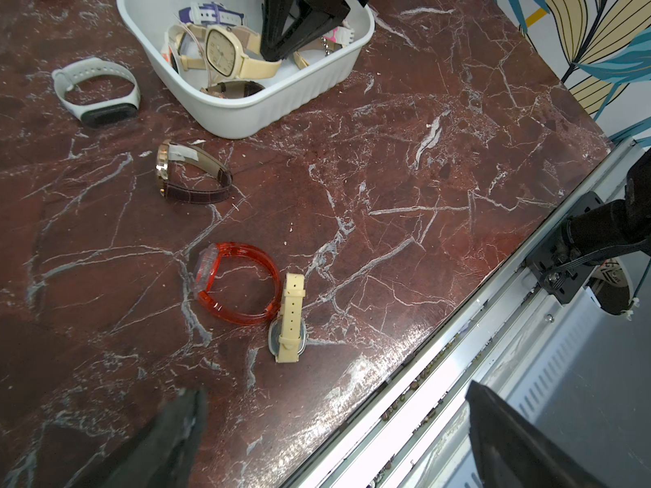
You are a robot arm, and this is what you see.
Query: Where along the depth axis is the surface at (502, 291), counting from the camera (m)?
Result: 0.33 m
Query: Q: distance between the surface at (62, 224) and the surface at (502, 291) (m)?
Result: 0.46 m
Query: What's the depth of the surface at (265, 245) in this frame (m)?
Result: 0.28 m
